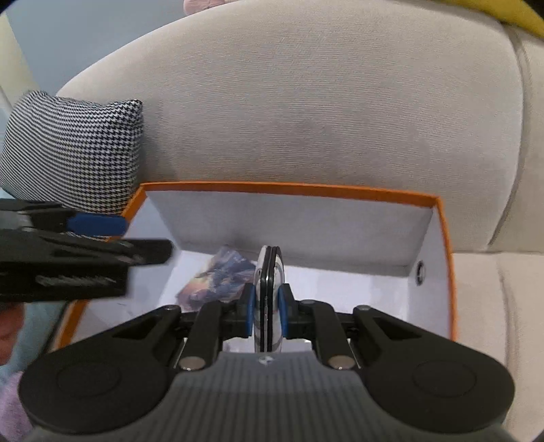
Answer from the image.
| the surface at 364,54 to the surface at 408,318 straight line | 27 cm |
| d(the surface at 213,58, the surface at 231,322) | 27 cm |
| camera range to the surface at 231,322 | 8 cm |
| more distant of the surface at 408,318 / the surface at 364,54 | The surface at 408,318 |
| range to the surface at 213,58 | 23 cm |
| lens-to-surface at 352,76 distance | 21 cm |
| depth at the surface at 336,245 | 25 cm |
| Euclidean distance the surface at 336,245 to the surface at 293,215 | 6 cm |
